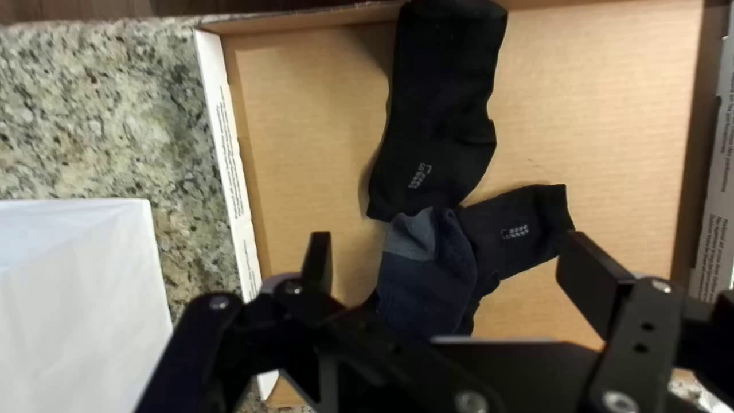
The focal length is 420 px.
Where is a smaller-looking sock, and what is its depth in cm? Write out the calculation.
Location: (426, 279)
Endpoints: (381, 262), (474, 282)
Size in the image = sqrt((474 - 381)^2 + (282 - 262)^2) = 95 px
Actual size: about 7.8 cm
Depth = focal length * actual size / size in the image = 420 * 7.8 / 95 = 34.5 cm
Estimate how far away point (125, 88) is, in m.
0.34
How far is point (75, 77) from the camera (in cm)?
34.3
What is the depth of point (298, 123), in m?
0.35
